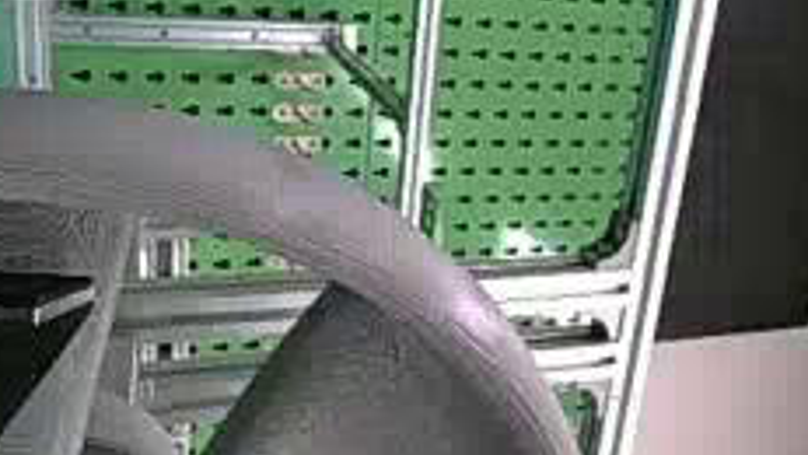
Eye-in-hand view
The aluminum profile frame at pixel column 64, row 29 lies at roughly 1.011 metres from the camera.
